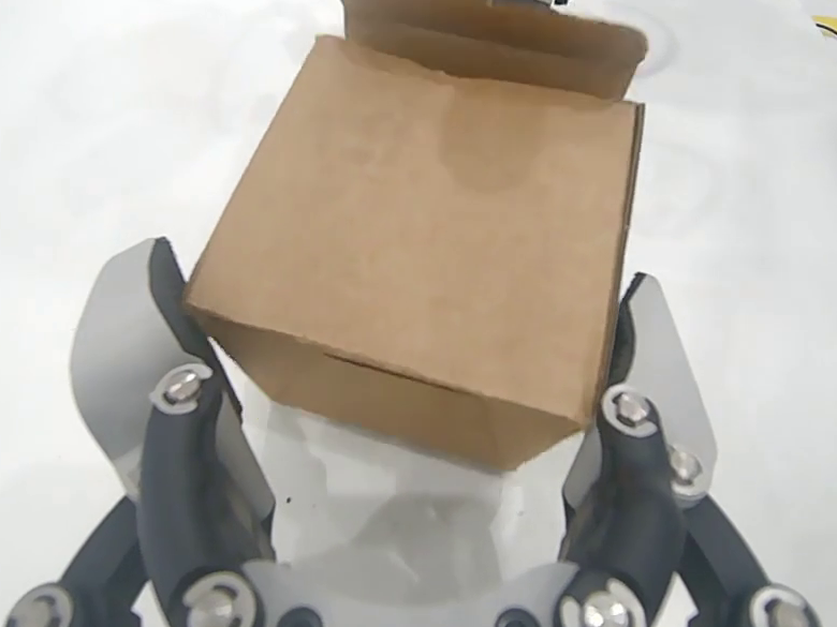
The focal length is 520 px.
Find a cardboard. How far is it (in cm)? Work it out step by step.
Position in the image: (411, 262)
Endpoints: (246, 170), (620, 263)
Span in the image = sqrt((620 - 246)**2 + (263 - 170)**2) = 385 px
Real span ~ 8.2 cm
Distance = focal length * real span / span in the image = 520 * 8.2 / 385 = 11.1 cm
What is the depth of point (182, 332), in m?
0.10
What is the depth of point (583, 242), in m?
0.11
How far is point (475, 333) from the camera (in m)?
0.10
